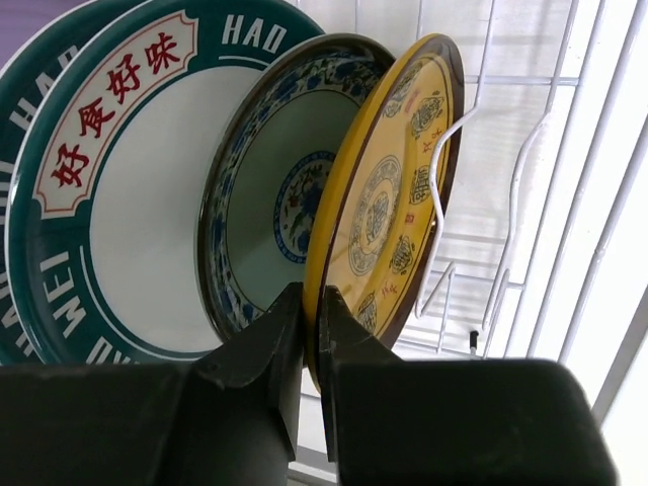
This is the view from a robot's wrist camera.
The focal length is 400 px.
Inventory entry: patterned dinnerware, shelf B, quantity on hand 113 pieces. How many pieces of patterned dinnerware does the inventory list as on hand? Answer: The inventory lists 113 pieces on hand.
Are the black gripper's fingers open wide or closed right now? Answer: They are nearly closed, with just a narrow gap between the tips.
Checking: how far is the blue-patterned plate at x=265, y=203 from my camera right now? Give it in inches. Tell me briefly. Answer: I'd estimate 6.3 in.
I'd like to know the distance between the surface at x=253, y=165 and the surface at x=456, y=78. Give it in inches. Tell me briefly. Answer: 4.0 in
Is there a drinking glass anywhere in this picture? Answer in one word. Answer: No
Would you say the surface at x=613, y=113 lies more than 5 in from where the camera is? Answer: Yes.
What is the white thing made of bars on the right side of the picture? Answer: It is a white wire rack.
How far into the scene is the small mustard-yellow plate at x=390, y=193, counting from the camera? Give it in inches. Tell me briefly. Answer: 7.2 in or so.
